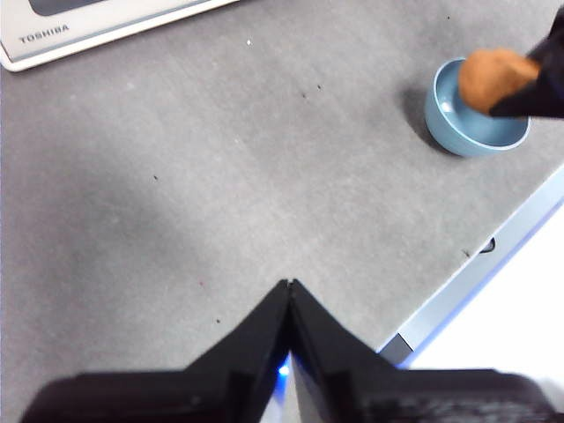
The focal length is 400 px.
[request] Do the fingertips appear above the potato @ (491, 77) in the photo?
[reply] No.
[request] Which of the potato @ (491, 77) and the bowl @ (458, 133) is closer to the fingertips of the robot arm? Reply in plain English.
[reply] The potato, it's closer.
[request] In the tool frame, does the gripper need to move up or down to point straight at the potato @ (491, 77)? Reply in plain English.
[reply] It's up.
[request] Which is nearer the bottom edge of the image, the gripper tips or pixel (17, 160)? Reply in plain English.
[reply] The gripper tips are nearer the bottom of the image than pixel (17, 160).
